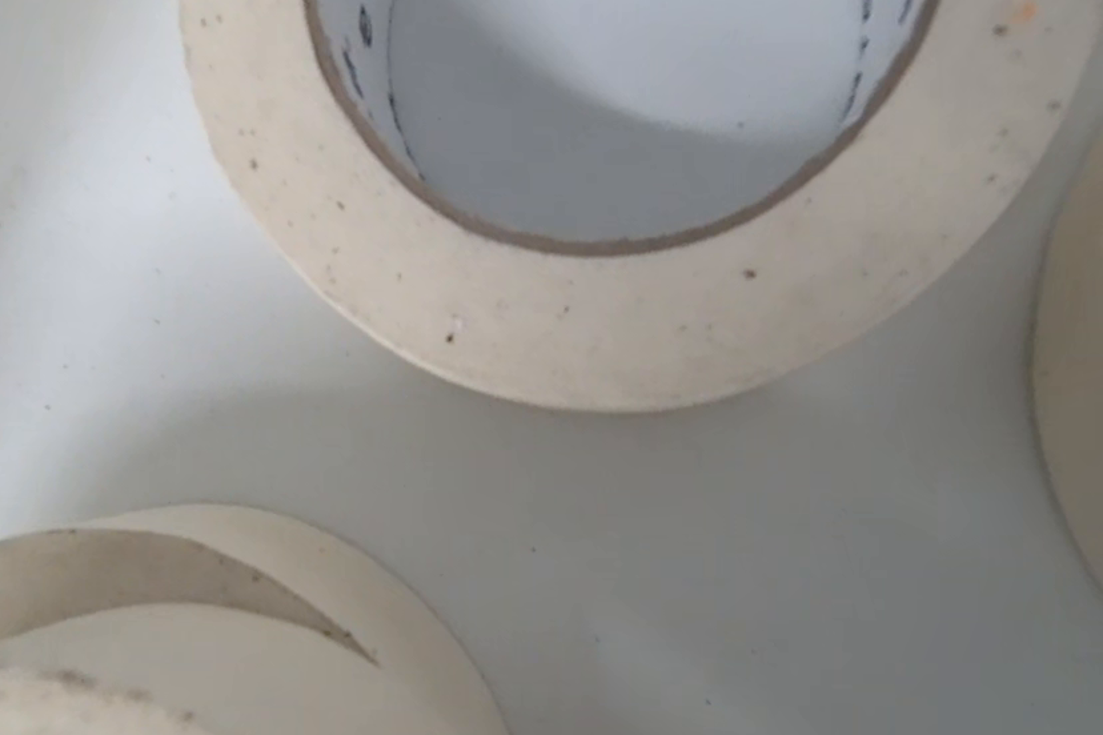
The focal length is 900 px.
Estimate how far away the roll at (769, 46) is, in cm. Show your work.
Physical span ≈ 11.5 cm
Edges: (185, 46), (1090, 46)
Span in the image = 1090 − 185 = 905 px
Depth = focal length × physical span ÷ span in the image = 900 × 11.5 ÷ 905 = 11.4 cm
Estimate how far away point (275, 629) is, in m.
0.11
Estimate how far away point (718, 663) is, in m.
0.15
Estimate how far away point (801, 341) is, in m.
0.11
